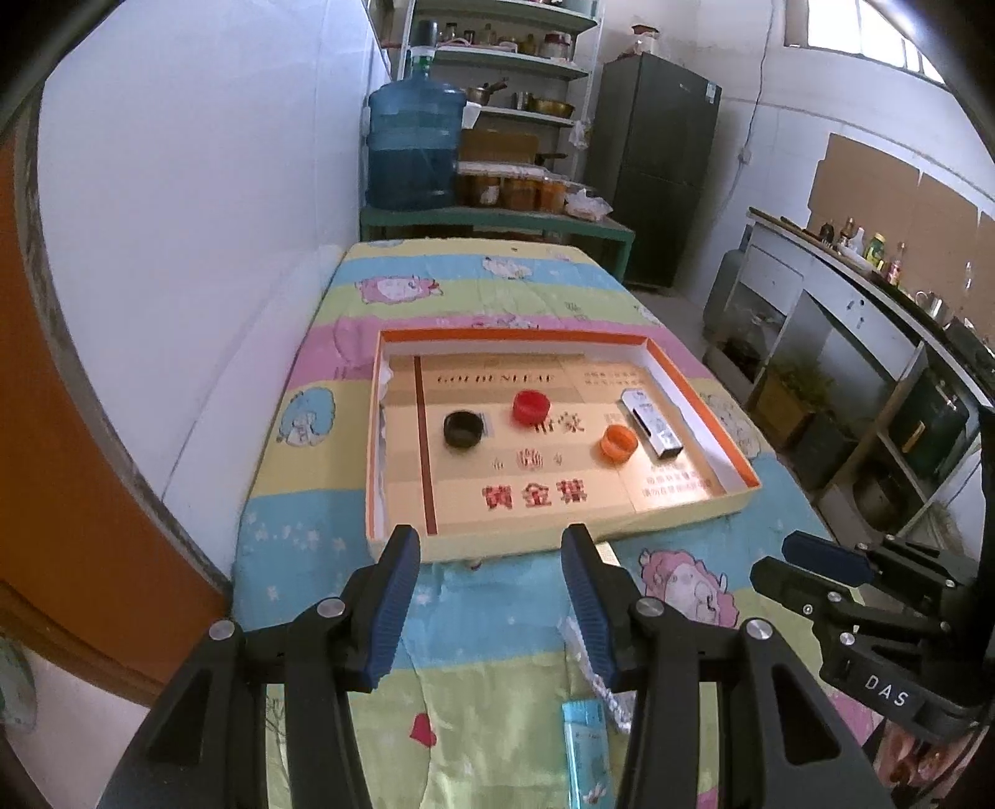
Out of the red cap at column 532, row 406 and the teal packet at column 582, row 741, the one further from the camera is the red cap.
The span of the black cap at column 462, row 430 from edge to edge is 0.031 m.
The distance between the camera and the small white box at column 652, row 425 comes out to 0.320 m.
